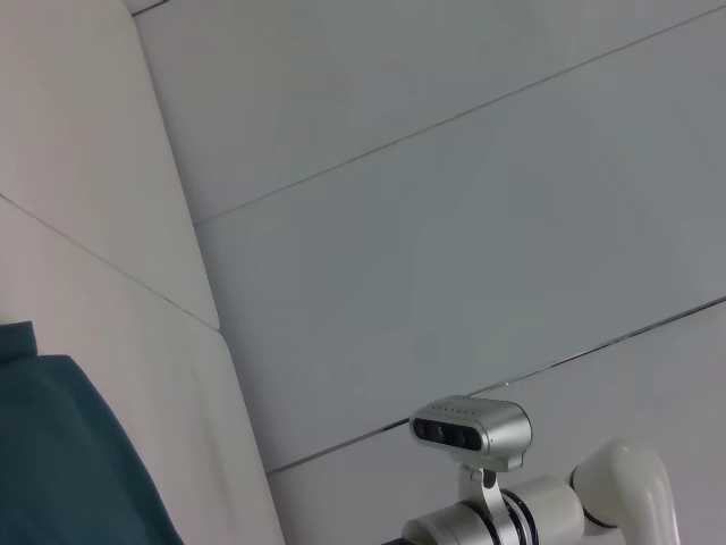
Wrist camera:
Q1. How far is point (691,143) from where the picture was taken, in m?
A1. 0.927 metres

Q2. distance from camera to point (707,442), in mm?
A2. 826 millimetres

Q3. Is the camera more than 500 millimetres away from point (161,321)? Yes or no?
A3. yes

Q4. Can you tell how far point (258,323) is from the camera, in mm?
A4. 983 millimetres

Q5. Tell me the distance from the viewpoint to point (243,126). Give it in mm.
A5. 1071 millimetres

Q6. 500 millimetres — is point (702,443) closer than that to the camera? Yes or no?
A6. no

